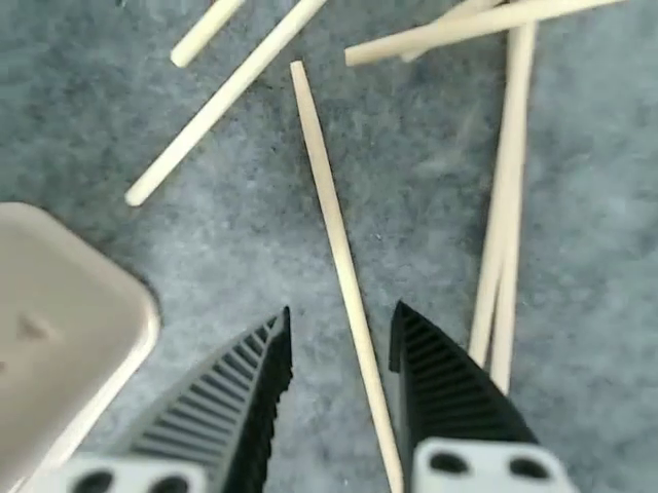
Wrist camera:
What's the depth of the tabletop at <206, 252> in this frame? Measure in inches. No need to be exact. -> approx. 6 inches
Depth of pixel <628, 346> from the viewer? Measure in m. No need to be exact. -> approx. 0.16 meters
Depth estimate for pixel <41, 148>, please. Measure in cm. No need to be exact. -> approx. 16 centimeters
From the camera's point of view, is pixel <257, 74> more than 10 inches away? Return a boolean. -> false
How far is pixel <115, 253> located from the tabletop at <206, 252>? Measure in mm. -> approx. 32 millimeters
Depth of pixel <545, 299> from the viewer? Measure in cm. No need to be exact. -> approx. 16 centimeters
